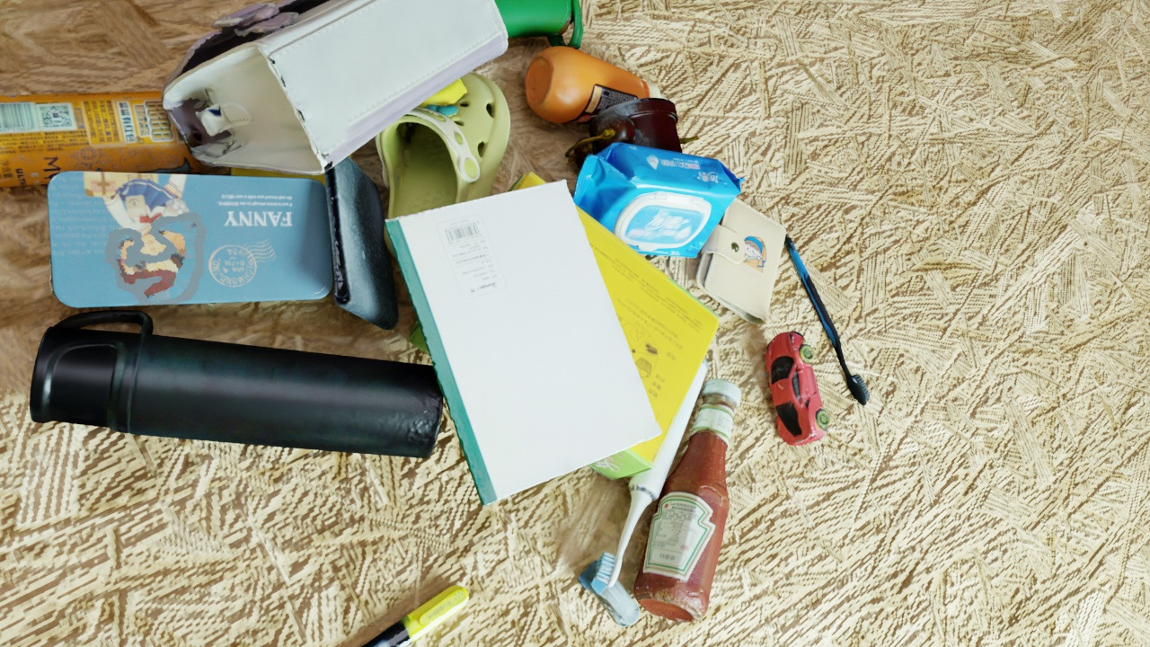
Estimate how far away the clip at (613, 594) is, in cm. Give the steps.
Endpoints: (590, 562), (639, 619)
Real size ≈ 5.8 cm
Size in pixels = sqrt((639 - 590)^2 + (619 - 562)^2) = 75 px
Focal length ≈ 820 px
Depth = focal length * real size / size in pixels = 820 * 5.8 / 75 = 63.4 cm
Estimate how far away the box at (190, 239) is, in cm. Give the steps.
Endpoints: (49, 239), (330, 239)
Real size ≈ 19.0 cm
Size in pixels = 330 - 49 = 281 px
Depth = focal length * real size / size in pixels = 820 * 19.0 / 281 = 55.4 cm
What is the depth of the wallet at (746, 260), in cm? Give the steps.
Endpoints: (772, 219), (720, 304)
Real size ≈ 9.6 cm
Size in pixels = sqrt((772 - 720)^2 + (304 - 219)^2) = 100 px
Depth = focal length * real size / size in pixels = 820 * 9.6 / 100 = 78.7 cm
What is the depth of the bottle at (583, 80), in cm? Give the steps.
Endpoints: (545, 49), (655, 97)
Real size ≈ 11.3 cm
Size in pixels = sqrt((655 - 545)^2 + (97 - 49)^2) = 120 px
Depth = focal length * real size / size in pixels = 820 * 11.3 / 120 = 77.2 cm
